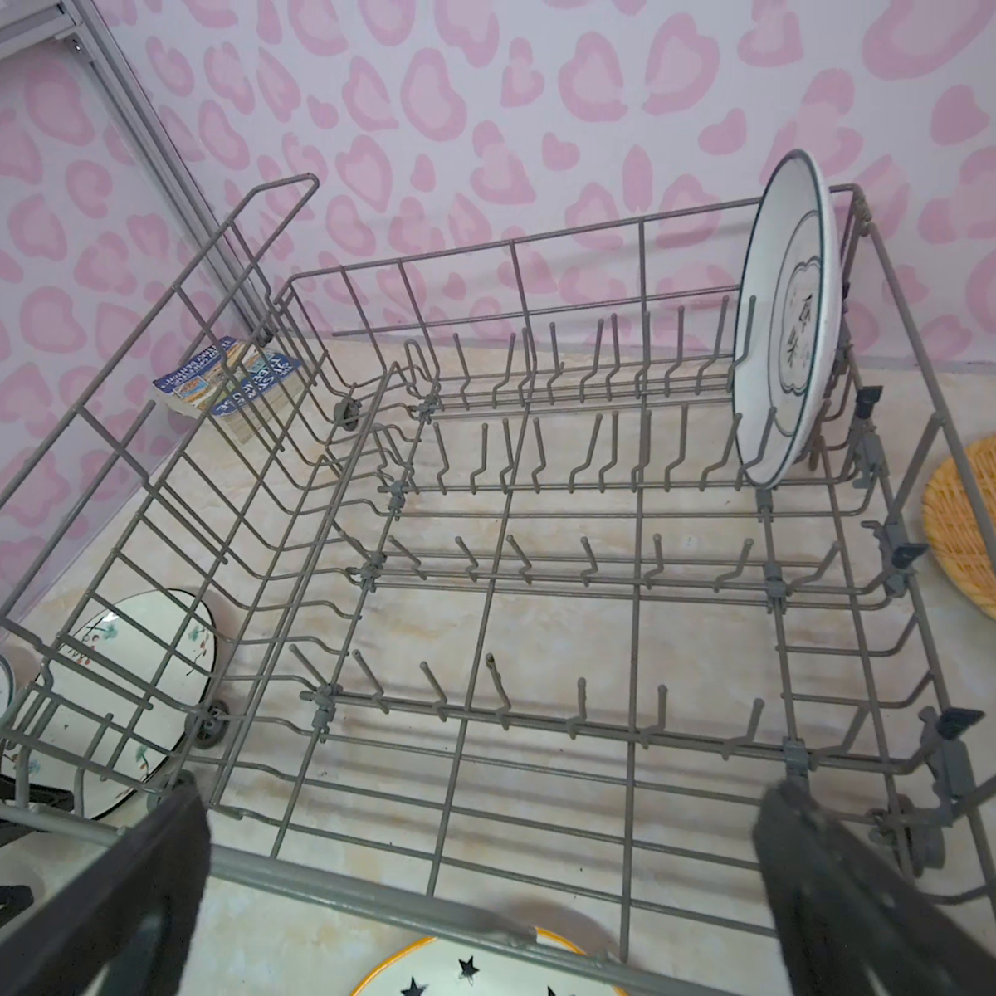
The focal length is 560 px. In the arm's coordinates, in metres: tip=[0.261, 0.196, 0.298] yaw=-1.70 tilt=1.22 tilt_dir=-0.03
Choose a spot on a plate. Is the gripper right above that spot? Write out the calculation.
Plate: at (788, 271)
Spot straight below the gripper: (616, 971)
Gap right in the image ≈ 0.189 m
Gap up in the image ≈ 0.338 m
Image right, in the arm's axes = (cos(yaw), sin(yaw)) = (cos(-1.70), sin(-1.70)) = (-0.129, -0.992)
Image up, in the arm's axes = (-sin(yaw), cos(yaw)) = (0.992, -0.129)
Move = gap right × image right + gap up × image up = 0.189 × (-0.129, -0.992) + 0.338 × (0.992, -0.129) = (0.311, -0.231) m
New position = tip + move = (0.261, 0.196) + (0.311, -0.231) = (0.572, -0.035) m
Length of the move = √(0.311² + (-0.231)²) = 0.387 m
Lined up (within 0.02 m)? 0.387 ≥ 0.02, so no
